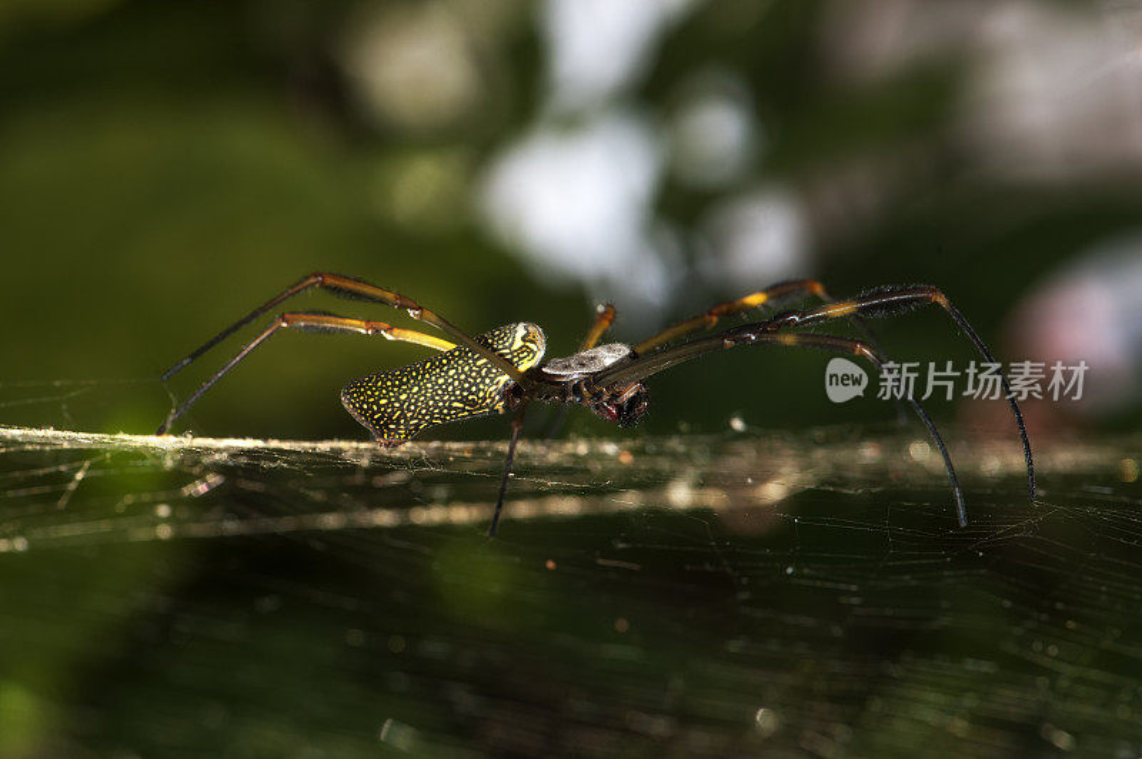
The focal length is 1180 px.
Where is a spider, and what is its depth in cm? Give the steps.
Position in the image: (571, 378)
Opposite edges: (164, 378), (985, 350)
Size in pixels = √((985 − 164)² + (378 − 350)²) = 821 px
Real size ≈ 9.5 cm
Distance = focal length × real size / size in pixels = 1180 × 9.5 / 821 = 13.7 cm
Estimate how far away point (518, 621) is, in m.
0.161
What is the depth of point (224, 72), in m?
0.182
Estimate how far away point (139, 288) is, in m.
0.163
